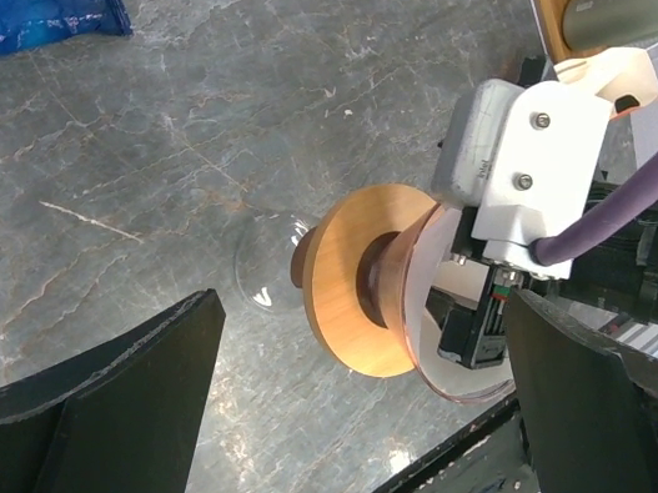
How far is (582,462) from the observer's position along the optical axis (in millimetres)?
95

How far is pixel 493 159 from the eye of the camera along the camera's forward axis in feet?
0.54

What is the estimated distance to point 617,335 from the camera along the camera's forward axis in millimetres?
751

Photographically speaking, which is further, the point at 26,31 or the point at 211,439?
the point at 211,439

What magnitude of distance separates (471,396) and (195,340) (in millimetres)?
175

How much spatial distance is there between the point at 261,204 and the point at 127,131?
11.4cm

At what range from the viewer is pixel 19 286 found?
35.6 cm

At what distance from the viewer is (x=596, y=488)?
0.09 m

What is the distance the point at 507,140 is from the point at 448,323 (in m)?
0.09

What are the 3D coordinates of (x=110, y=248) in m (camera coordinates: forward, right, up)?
(0.384, -0.150, -0.001)

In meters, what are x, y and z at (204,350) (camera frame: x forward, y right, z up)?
(0.136, -0.030, -0.025)

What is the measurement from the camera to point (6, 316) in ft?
1.16

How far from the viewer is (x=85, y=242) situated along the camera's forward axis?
376 mm

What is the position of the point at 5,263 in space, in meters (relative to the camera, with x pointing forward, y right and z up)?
(0.352, -0.202, -0.011)

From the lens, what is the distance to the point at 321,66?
46.9 cm

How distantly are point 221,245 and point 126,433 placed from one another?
33.9 centimetres

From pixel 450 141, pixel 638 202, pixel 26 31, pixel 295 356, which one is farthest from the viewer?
pixel 295 356

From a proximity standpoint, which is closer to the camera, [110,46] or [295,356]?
[110,46]

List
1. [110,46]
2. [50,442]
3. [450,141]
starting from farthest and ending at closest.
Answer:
[110,46], [450,141], [50,442]

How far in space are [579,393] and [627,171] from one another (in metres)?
0.78

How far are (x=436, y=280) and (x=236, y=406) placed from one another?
0.25 m

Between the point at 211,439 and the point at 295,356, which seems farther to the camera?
the point at 295,356

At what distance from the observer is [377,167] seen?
50.6 centimetres
